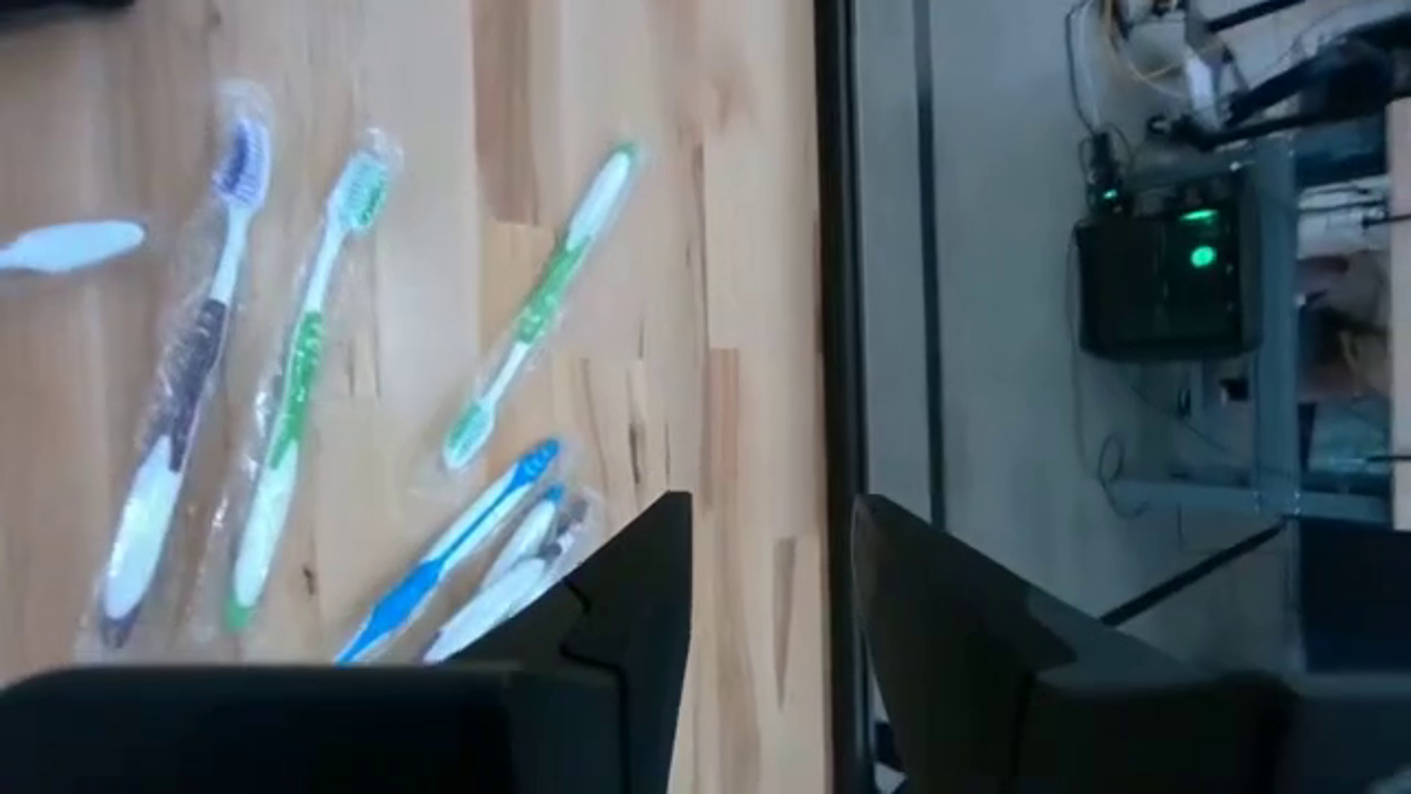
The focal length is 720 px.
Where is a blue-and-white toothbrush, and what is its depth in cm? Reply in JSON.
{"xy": [243, 175], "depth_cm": 25.2}
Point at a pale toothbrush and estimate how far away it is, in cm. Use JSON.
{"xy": [600, 206], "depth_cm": 35.4}
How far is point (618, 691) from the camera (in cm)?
5.7
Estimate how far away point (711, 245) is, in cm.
40.5
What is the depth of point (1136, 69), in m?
2.985
